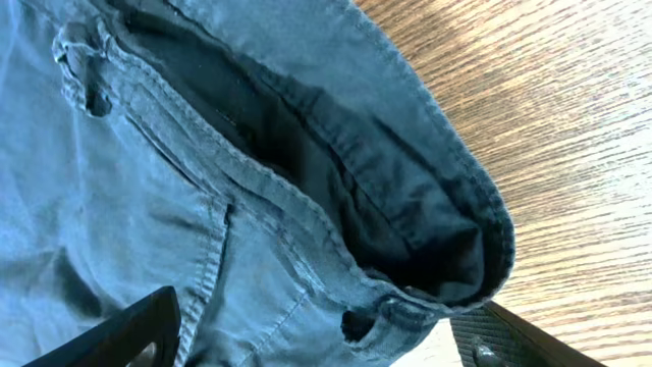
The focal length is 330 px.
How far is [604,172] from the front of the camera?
97mm

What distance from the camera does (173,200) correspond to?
0.12 meters

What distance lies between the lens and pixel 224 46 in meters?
0.10

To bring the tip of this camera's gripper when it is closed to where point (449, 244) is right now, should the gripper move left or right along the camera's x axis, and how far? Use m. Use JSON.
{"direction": "right", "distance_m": 0.038}

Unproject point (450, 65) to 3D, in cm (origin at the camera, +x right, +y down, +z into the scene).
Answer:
(3.8, -3.5, 9.9)

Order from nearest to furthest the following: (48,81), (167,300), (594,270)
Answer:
(167,300)
(594,270)
(48,81)

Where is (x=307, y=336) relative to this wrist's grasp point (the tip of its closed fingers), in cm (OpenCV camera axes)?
(-0.6, 2.6, 3.4)

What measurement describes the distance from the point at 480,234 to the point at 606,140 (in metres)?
0.05

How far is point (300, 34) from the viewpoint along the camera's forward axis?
0.10 meters

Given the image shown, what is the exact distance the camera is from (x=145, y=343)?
75 millimetres

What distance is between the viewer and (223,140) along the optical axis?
0.11m

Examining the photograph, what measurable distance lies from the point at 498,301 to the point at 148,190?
139mm

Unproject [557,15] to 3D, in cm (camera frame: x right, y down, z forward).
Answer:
(6.3, -4.5, 8.8)

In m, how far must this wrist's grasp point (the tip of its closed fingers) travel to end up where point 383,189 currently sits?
0.04

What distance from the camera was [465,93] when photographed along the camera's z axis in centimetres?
10.0

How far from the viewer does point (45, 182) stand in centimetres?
14.8

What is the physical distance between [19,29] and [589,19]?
0.632 feet

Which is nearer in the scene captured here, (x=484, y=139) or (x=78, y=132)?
(x=484, y=139)

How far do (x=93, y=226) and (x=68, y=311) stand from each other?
6.0cm

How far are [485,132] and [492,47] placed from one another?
2.5 cm

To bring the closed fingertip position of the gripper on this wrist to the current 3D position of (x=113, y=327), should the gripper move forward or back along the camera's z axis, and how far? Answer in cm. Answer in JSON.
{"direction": "back", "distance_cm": 2.8}

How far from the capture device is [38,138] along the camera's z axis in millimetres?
141

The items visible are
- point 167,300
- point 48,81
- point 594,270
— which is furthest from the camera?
point 48,81

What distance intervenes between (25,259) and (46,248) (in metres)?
0.02

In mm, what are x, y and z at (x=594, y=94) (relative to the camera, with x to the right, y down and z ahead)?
(76, -25, 91)

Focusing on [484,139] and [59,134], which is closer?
[484,139]

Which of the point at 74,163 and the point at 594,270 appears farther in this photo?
the point at 74,163
